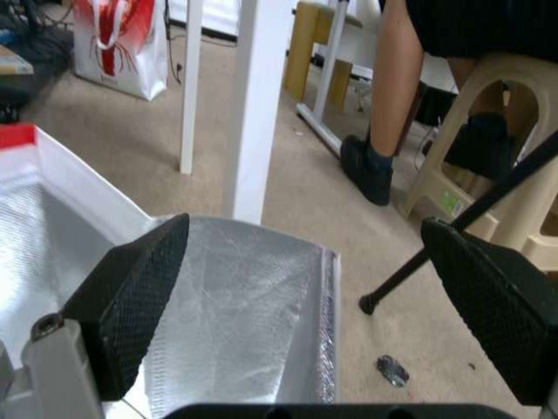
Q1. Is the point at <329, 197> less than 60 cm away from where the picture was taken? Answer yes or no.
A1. no

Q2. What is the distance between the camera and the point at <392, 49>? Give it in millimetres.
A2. 822 mm

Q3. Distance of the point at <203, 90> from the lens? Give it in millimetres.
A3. 1418 mm

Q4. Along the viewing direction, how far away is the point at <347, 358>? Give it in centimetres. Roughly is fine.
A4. 50 cm

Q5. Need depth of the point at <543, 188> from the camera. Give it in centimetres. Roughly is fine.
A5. 67 cm

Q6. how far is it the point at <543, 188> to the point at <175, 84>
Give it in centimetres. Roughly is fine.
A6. 140 cm

